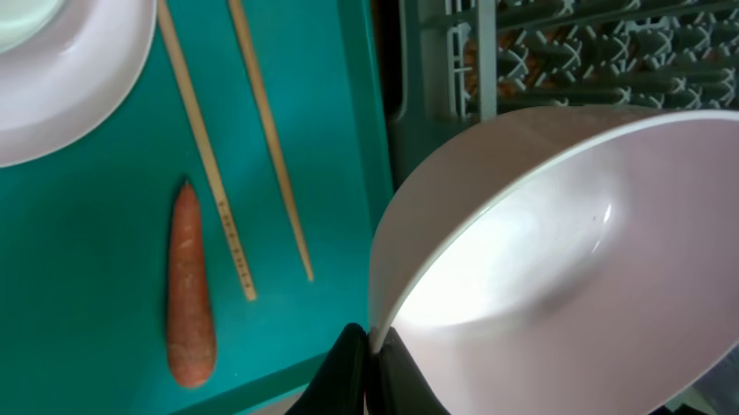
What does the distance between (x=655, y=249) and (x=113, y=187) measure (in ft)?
0.853

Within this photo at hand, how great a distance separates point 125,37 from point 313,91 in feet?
0.340

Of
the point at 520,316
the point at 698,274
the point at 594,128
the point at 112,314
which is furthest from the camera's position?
the point at 112,314

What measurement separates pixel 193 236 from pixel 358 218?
113 mm

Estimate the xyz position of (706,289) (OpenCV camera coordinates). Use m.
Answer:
(0.105, 0.026, 0.117)

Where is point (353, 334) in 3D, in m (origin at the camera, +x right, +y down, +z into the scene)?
(-0.004, 0.028, 0.084)

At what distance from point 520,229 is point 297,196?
16.3 cm

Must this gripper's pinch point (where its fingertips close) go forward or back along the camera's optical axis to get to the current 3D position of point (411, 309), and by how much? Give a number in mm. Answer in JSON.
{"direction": "forward", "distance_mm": 40}

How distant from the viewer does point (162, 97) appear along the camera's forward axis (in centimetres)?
21.0

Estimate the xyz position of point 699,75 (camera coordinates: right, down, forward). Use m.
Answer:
(0.301, -0.122, 0.340)

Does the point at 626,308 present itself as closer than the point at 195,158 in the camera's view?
Yes

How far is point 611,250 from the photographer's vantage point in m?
0.136

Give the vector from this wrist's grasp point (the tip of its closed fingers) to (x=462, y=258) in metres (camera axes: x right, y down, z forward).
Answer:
(0.033, -0.016, 0.037)

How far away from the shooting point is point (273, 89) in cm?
23.2

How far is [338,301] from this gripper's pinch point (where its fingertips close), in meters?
0.203

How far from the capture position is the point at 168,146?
0.218m

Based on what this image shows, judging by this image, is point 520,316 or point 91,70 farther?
point 91,70

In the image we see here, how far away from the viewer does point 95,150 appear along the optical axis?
205 millimetres

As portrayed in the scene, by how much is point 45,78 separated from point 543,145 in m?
0.235

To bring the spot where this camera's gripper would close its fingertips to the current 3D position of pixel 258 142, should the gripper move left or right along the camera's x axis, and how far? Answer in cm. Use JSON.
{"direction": "left", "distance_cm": 7.0}

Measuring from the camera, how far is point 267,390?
11.01 inches

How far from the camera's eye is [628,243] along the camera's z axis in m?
0.132

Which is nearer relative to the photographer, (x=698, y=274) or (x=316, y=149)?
(x=698, y=274)

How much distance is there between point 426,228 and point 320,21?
20.1 centimetres

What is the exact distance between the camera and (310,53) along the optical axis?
0.771 ft

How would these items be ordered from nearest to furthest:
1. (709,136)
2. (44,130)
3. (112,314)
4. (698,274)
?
(709,136)
(698,274)
(44,130)
(112,314)

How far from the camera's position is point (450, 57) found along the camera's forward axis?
0.660 ft
